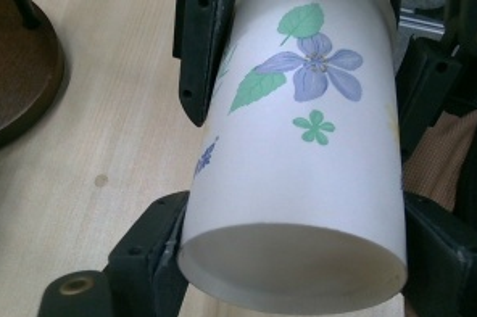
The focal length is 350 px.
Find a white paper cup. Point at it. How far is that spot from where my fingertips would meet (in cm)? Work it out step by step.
Where the fingertips would meet: pixel (286, 216), depth: about 11.4 cm
White paper cup: pixel (292, 250), depth: about 6.4 cm
Ahead = object depth - fingertip depth = 6.4 - 11.4 = -5.0 cm
Right of the fingertips: about -0.3 cm
Down from the fingertips: about 0.3 cm
Straight-line distance = sqrt(ahead^2 + right^2 + down^2) = sqrt((-5.0)^2 + (-0.3)^2 + 0.3^2) = 5.0 cm
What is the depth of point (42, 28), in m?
0.18
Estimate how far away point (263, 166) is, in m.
0.06
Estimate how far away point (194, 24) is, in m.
0.09
